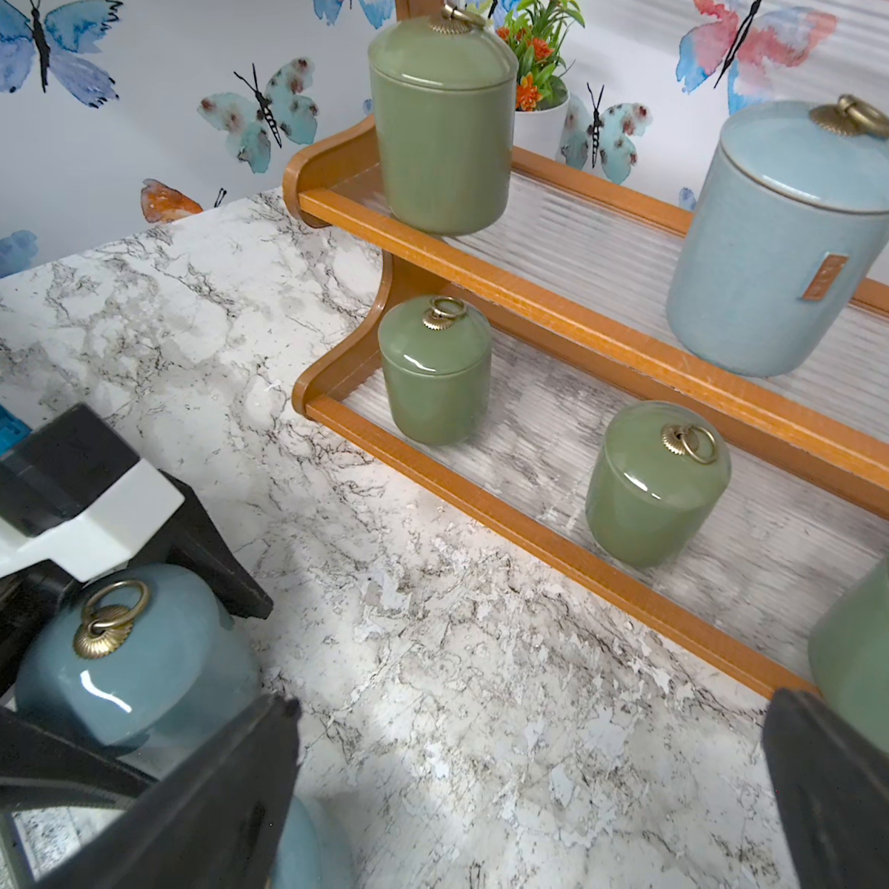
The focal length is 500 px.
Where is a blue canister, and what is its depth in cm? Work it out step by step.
Position in the image: (810, 192)
Edges: (706, 179), (860, 280)
Size in pixels = sqrt((860 - 706)^2 + (280 - 179)^2) = 184 px
Actual size: about 7.3 cm
Distance from the camera = focal length * actual size / size in pixels = 500 * 7.3 / 184 = 19.8 cm
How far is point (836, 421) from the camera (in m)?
0.223
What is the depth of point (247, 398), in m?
0.399
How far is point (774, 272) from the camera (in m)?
0.202
